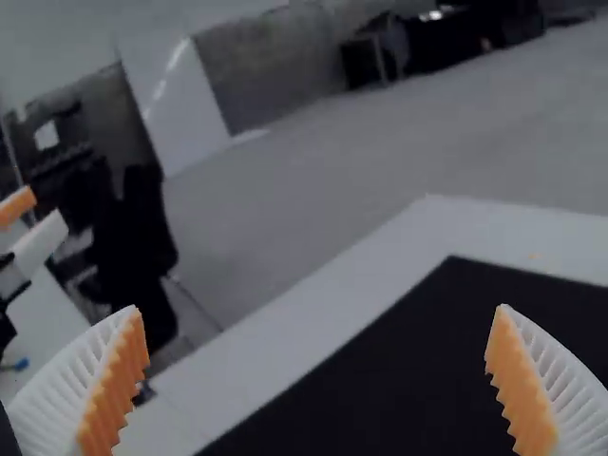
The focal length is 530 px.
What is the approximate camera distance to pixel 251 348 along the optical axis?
85.4cm

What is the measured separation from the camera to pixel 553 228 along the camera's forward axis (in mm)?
929

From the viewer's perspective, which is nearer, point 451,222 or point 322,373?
point 322,373

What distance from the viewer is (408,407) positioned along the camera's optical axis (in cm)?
62.3

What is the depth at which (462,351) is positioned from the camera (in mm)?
686

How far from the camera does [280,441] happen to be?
0.625 meters

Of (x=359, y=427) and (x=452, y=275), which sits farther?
(x=452, y=275)

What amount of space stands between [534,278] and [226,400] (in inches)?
20.55

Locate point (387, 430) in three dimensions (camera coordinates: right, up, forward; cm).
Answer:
(9.3, -23.4, 59.7)

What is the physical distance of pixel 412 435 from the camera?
22.72 inches

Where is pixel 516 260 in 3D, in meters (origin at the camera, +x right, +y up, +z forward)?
(0.363, -0.038, 0.866)

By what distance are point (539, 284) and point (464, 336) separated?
0.168 m

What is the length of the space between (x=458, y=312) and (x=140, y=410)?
526mm

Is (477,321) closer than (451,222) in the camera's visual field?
Yes

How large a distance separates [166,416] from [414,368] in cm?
37.5

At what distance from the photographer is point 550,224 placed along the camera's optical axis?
94.4 cm

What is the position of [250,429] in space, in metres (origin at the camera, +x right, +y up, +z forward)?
(-0.081, -0.254, 0.655)

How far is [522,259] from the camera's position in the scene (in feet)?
2.832

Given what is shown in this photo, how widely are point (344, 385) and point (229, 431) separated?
0.171 m

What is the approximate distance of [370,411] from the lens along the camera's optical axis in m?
0.635

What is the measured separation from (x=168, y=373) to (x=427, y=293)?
457mm
